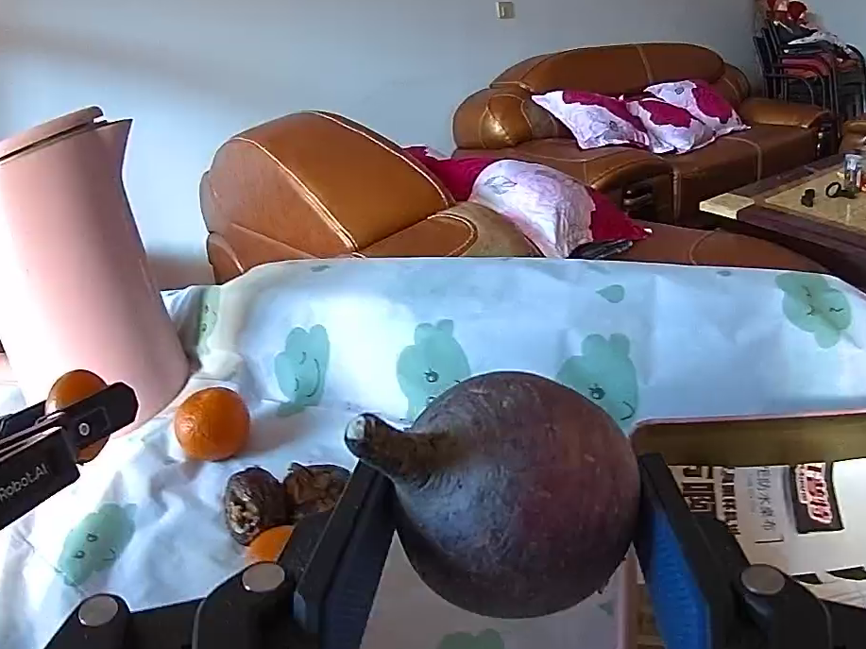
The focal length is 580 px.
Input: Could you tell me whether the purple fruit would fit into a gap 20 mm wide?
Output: no
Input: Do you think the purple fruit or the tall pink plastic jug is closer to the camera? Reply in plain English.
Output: It looks like the purple fruit is nearer.
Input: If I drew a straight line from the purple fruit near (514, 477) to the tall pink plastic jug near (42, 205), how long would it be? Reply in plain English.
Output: About 347 mm apart.
